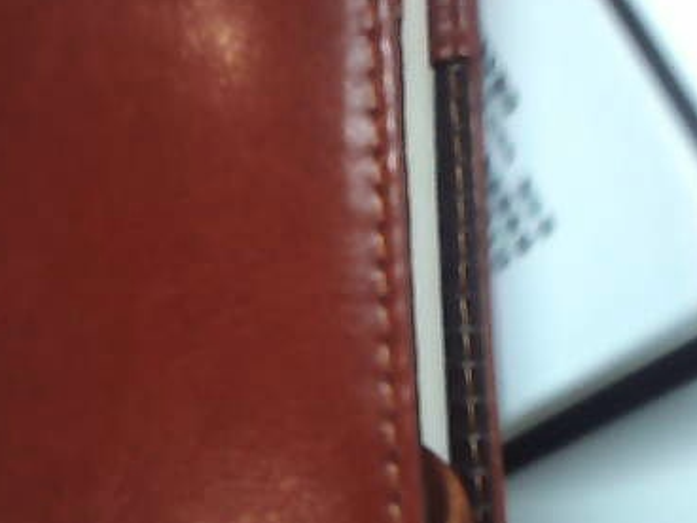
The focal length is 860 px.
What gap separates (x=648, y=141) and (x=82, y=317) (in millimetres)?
79

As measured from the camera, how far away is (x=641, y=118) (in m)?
0.101

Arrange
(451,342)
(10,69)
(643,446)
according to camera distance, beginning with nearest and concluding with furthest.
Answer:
(451,342) < (643,446) < (10,69)

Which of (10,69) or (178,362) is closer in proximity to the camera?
(178,362)

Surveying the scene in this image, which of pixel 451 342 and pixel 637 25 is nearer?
pixel 451 342

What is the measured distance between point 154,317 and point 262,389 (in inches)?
0.87

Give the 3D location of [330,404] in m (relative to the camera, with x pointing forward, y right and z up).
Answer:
(0.093, -0.002, -0.016)

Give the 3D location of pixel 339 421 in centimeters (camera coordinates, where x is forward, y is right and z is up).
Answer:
(9.2, -0.1, -1.7)

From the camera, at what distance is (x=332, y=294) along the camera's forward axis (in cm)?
9.6

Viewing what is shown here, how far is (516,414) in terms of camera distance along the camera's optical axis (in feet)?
0.335

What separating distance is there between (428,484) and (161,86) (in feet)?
0.213

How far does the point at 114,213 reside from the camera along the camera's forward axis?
0.399ft

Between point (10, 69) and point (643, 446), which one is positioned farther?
point (10, 69)

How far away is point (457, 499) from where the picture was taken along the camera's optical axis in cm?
8.9

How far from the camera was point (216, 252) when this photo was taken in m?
0.107

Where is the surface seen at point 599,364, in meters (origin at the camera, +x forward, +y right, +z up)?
(0.097, 0.028, -0.012)

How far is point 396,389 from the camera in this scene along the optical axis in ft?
0.292

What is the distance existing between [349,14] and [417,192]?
0.022m

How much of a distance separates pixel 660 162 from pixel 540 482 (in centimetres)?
5.0

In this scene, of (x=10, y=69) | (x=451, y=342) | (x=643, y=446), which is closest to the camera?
(x=451, y=342)

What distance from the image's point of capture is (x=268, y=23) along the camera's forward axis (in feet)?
0.351

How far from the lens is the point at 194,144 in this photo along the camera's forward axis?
0.370ft
